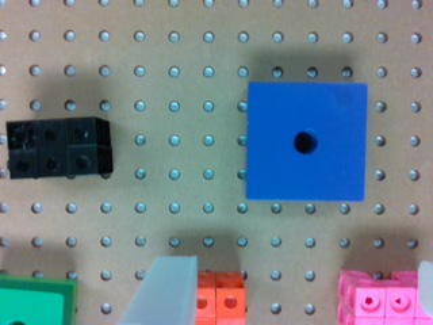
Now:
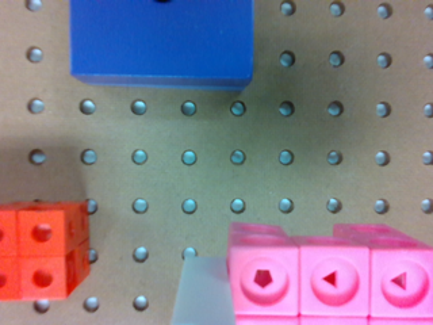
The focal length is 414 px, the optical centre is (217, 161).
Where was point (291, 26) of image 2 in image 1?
[383, 153]
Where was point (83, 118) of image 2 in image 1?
[239, 216]
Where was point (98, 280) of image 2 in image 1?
out of view
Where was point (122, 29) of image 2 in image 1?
[280, 171]
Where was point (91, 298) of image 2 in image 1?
out of view
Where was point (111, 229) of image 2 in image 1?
[256, 291]
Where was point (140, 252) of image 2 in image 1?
[275, 307]
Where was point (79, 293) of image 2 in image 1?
out of view
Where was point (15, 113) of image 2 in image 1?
[195, 212]
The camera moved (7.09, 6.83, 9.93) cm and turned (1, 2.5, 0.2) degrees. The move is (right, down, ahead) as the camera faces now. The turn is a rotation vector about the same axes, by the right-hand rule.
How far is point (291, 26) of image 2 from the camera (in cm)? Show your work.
In image 1: (383, 153)
Lens distortion: small
With the camera's turn undone = (383, 153) rotated by (-1, -2.5, -0.2) degrees = (362, 160)
Shift in y = 160 - 26 = 134 px
Pixels from centre = 160 - 161 = -1 px
Depth = (focal length × move down - pixels from centre × move ahead) / shift = (414 × 6.83 - (-1) × 9.93) / 134 = (2827.62 - (-9.93)) / 134 = 2837.55 / 134 = 21.2 cm
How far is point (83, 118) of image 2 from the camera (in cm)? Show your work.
In image 1: (239, 216)
Lens distortion: small
With the camera's turn undone = (239, 216) rotated by (-1, -2.5, -0.2) degrees = (221, 223)
Shift in x = 221 - 83 = 138 px
Pixels from centre = 221 - 217 = 4 px
Depth = (focal length × move right - pixels from centre × move ahead) / shift = (414 × 7.09 - 4 × 9.93) / 138 = (2935.26 - 39.72) / 138 = 2895.54 / 138 = 21.0 cm
